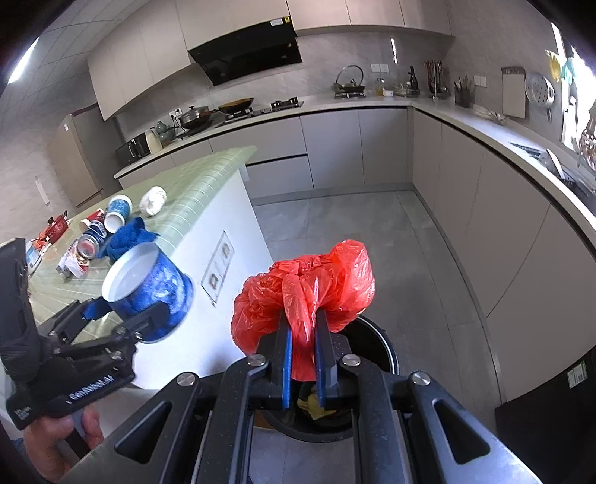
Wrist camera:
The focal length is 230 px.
Prompt: Tell me the distance from the camera to the round dark waste bin seen at (376, 342). Report lengths in inches.
Response: 14 in

Prompt: Can you measure the round dark waste bin seen at (376, 342) to the crumpled red plastic bag seen at (301, 286)? Report lengths in inches.
Response: 12 in

Prompt: Find the distance between the grey tiled floor seen at (372, 238) and point (175, 124). Report lengths in inches.
Response: 92 in

